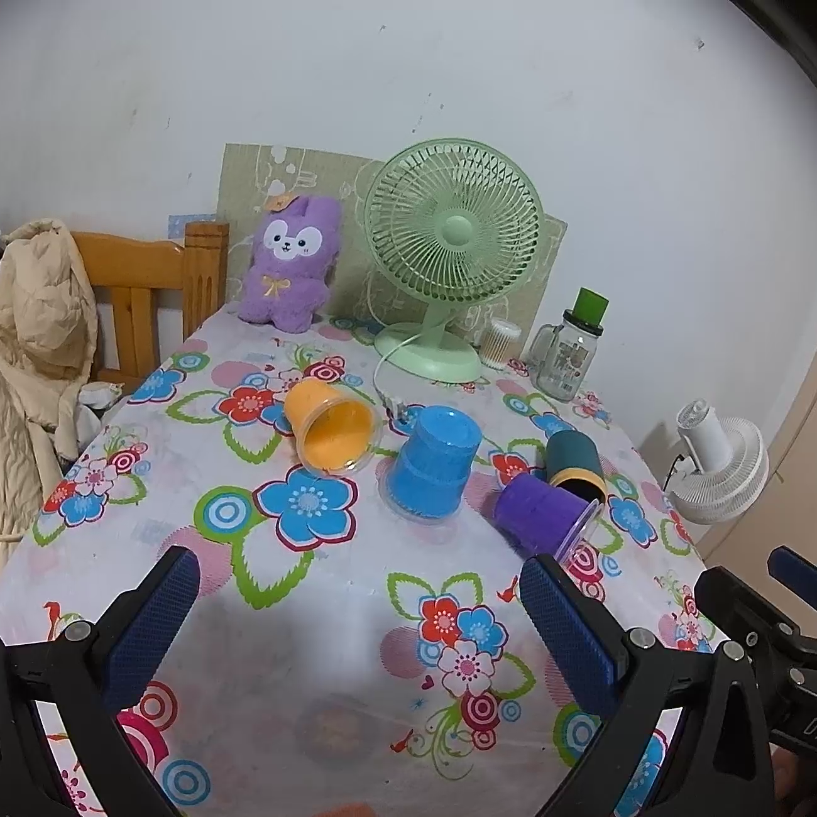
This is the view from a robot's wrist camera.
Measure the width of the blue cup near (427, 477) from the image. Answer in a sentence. It measures about 2.3in.
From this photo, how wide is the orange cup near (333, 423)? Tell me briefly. Best guess: 3.4in.
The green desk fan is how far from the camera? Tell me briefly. 14.4in from the camera.
